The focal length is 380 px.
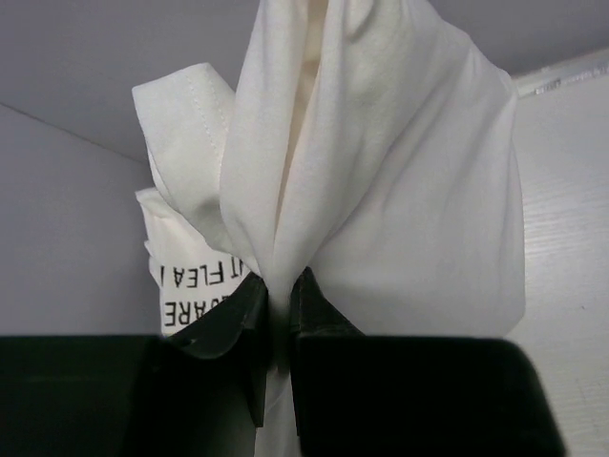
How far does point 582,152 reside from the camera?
337 millimetres

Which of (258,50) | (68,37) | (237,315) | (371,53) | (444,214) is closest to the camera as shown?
(237,315)

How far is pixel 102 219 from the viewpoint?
39.4 cm

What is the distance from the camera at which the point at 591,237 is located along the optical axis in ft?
1.067

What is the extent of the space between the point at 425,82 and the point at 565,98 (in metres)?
0.246

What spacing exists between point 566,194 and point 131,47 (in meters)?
0.380

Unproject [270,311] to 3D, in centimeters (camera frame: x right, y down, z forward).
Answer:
(-1.0, 2.5, 11.1)

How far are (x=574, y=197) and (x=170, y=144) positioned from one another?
1.159ft

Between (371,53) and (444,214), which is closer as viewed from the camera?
(371,53)

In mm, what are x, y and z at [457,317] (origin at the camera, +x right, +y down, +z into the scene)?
(104, 60, 255)

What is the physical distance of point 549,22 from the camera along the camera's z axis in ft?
0.991

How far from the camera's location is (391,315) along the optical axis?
0.679 ft

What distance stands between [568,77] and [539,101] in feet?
0.110

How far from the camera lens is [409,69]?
0.572 feet

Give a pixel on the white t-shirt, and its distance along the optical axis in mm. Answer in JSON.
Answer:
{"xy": [381, 191], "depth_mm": 188}

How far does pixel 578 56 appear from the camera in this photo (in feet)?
1.157

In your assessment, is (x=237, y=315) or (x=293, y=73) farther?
(x=293, y=73)

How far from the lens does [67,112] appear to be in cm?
33.4
